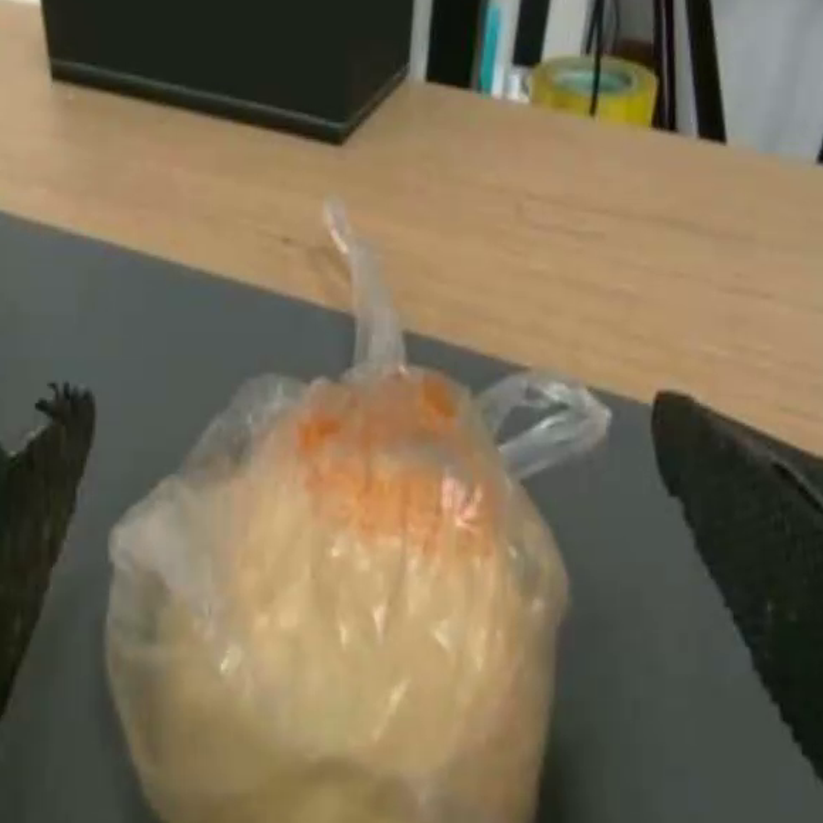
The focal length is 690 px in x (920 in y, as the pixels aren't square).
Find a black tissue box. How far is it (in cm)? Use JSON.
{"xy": [247, 12], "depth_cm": 36.3}
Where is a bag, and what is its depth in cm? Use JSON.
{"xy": [337, 608], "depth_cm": 11.2}
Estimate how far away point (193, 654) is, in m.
0.11
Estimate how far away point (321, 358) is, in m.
0.24
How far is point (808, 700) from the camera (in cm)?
9.1
